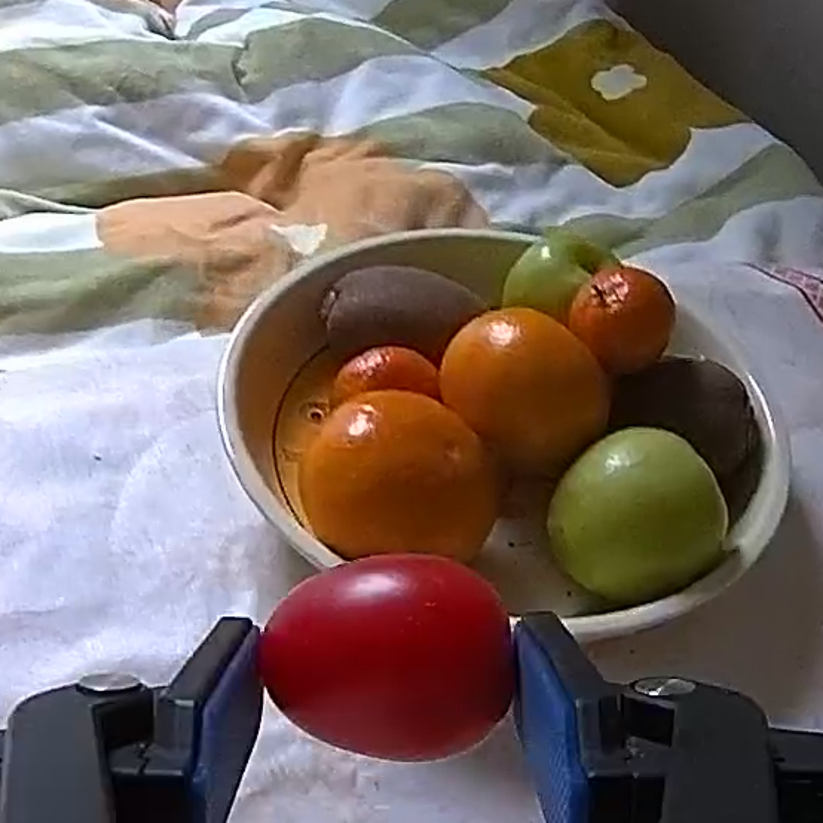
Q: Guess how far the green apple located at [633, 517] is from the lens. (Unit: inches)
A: It's about 12.9 in away.
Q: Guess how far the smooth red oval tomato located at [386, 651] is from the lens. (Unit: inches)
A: It's about 5.7 in away.
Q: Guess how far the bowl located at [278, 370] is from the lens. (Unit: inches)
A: It's about 16.0 in away.
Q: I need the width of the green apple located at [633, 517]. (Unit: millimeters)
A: 55 mm, roughly.
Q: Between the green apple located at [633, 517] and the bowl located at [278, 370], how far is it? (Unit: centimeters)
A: The distance is about 14.6 cm.
